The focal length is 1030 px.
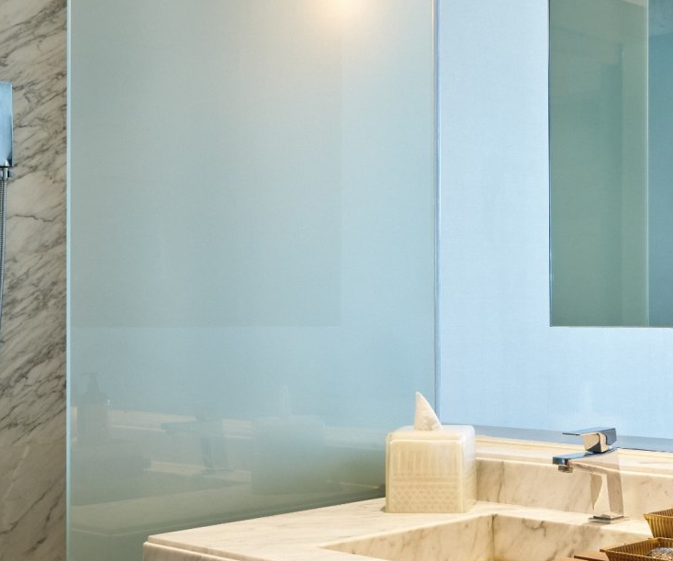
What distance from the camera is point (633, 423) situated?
5.61ft

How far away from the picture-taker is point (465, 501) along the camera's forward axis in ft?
5.42

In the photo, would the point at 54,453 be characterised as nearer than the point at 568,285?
No

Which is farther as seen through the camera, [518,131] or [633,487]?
[518,131]

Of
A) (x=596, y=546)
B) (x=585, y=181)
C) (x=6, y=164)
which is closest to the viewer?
(x=596, y=546)

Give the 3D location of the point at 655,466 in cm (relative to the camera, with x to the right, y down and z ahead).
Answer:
(48, 28, 156)

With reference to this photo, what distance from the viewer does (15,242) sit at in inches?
93.7

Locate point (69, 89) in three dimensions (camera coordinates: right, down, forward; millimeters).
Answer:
(-391, -280, 1524)

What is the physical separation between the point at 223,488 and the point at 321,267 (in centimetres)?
41

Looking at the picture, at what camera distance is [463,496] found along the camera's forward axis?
64.8 inches

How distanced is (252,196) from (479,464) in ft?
1.95

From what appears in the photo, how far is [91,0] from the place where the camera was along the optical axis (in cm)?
153

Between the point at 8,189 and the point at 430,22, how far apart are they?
1036mm

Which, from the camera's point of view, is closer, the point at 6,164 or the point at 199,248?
the point at 199,248

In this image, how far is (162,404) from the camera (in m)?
1.60

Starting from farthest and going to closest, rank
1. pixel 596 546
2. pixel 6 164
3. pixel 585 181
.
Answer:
pixel 6 164 > pixel 585 181 > pixel 596 546

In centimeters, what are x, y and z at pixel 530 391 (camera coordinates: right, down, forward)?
(35, 20, 186)

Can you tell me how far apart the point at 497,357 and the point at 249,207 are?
0.56 meters

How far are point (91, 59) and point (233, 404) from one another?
1.90 feet

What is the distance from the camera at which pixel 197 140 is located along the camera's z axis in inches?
64.7

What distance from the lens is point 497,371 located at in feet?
6.28

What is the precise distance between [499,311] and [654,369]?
33 cm

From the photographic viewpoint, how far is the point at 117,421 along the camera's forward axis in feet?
5.09
